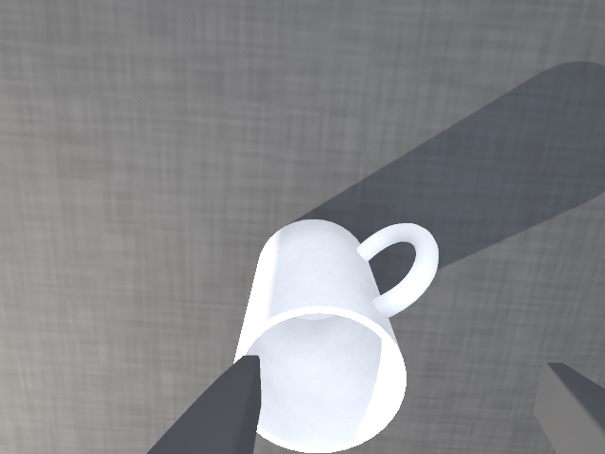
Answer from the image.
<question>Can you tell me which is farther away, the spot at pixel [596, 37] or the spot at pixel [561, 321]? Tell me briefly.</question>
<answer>the spot at pixel [561, 321]</answer>
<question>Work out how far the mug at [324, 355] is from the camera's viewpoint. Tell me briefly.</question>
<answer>Approximately 25.3 centimetres.</answer>
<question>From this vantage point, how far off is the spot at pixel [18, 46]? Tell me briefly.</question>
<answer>Looks like 24.2 centimetres.</answer>
